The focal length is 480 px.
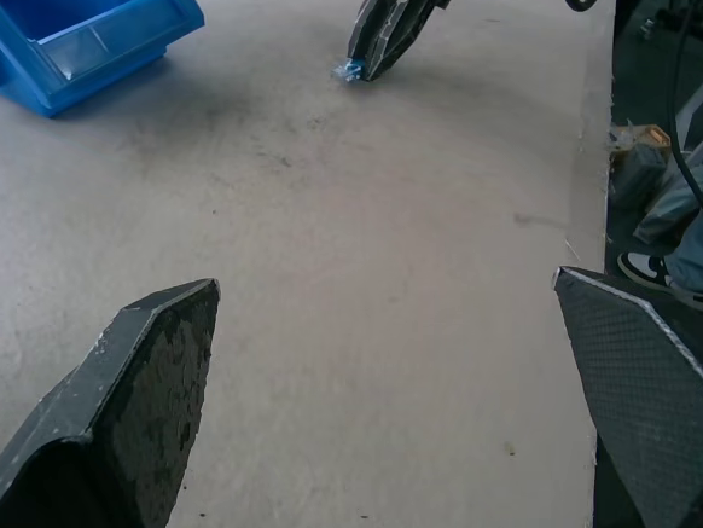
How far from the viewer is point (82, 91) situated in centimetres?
24.0

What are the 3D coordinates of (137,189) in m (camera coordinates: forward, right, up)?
(0.225, -0.102, 0.036)

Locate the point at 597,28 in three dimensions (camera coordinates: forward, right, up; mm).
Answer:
(415, 215, 206)

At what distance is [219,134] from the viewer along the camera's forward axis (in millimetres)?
258

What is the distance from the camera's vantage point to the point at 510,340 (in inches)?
7.77

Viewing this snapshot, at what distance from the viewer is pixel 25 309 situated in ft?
0.58

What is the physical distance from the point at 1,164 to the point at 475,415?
240mm

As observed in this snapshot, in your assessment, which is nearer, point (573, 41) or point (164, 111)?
point (164, 111)

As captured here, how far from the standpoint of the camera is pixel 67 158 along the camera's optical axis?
23.1 cm

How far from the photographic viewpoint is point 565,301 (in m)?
0.10

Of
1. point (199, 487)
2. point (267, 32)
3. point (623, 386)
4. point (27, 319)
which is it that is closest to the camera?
point (623, 386)

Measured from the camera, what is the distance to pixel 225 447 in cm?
15.6

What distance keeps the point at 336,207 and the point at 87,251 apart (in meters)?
0.11

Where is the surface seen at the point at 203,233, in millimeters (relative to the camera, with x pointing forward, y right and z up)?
(213, -66, 14)

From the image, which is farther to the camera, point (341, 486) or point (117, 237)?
point (117, 237)

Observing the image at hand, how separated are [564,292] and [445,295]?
0.11 metres

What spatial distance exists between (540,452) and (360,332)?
78 millimetres

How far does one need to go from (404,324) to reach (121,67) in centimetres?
19.8

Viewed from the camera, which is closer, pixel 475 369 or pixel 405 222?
pixel 475 369

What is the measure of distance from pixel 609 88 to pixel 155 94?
31.4 centimetres

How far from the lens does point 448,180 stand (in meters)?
0.26

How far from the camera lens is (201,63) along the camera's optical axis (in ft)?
0.97

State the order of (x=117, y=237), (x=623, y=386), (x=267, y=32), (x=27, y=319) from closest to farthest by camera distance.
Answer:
1. (x=623, y=386)
2. (x=27, y=319)
3. (x=117, y=237)
4. (x=267, y=32)
